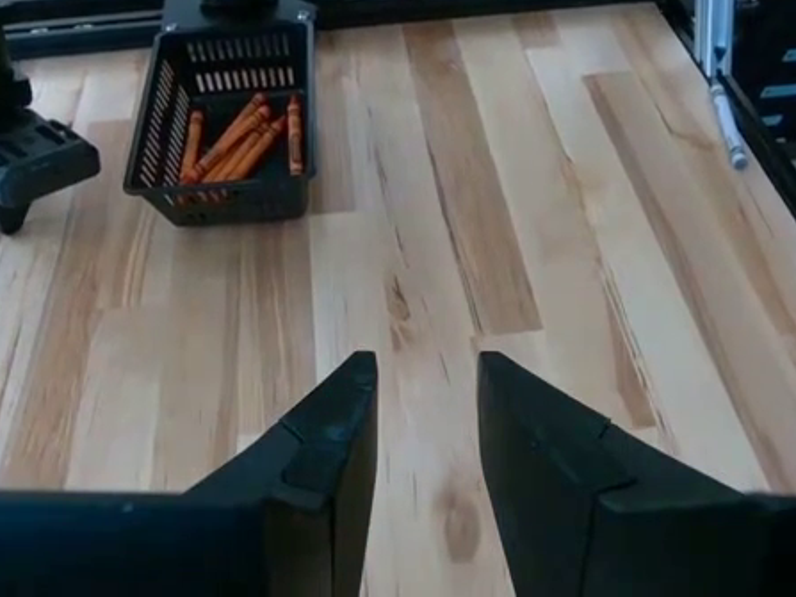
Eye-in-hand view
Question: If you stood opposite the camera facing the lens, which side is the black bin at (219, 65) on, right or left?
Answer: right

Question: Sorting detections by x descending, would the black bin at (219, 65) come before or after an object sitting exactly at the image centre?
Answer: after

